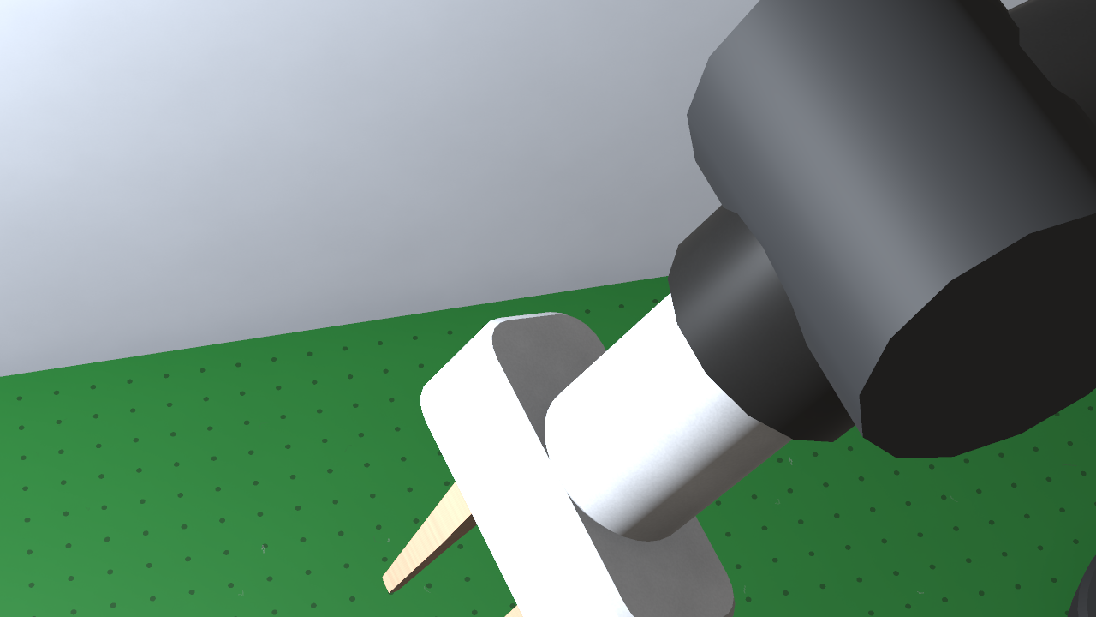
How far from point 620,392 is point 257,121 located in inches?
19.28

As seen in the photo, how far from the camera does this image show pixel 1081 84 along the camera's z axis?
0.541 m

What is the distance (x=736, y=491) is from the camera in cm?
113.9

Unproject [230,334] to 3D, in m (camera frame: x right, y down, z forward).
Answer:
(-0.187, 0.015, 1.190)

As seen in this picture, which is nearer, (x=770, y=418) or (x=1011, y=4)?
(x=770, y=418)

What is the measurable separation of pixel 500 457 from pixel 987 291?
0.652ft

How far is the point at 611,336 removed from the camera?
1.205m

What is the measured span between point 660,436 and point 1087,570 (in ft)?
1.776

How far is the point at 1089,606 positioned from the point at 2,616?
1.892ft

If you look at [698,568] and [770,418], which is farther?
[698,568]

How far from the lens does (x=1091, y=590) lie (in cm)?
106.5

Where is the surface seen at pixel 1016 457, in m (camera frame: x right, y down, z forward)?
(0.270, 0.085, 1.158)

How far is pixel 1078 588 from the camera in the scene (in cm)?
108.0

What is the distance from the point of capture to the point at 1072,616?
1.074 meters

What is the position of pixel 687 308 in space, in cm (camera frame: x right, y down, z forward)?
(4.1, 0.0, 58.4)

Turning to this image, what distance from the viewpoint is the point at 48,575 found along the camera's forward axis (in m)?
1.094

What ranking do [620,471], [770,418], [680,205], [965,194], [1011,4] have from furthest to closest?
[680,205] → [1011,4] → [620,471] → [770,418] → [965,194]

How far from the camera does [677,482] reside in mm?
617

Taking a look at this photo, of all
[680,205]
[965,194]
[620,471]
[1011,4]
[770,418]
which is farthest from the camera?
[680,205]

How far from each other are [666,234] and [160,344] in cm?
30.6

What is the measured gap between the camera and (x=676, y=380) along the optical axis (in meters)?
0.599

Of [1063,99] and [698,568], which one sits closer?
[1063,99]

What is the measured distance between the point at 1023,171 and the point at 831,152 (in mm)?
51
